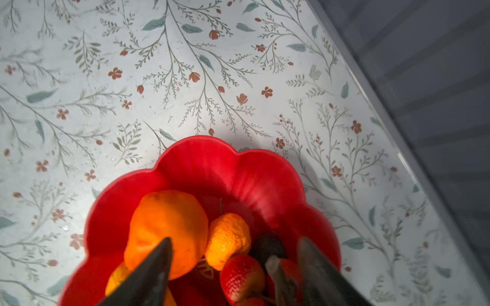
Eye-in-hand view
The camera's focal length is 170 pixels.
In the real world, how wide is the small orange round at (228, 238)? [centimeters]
about 4.9 cm
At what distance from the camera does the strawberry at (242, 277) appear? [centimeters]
about 14.6 cm
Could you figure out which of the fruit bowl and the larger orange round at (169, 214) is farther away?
the fruit bowl
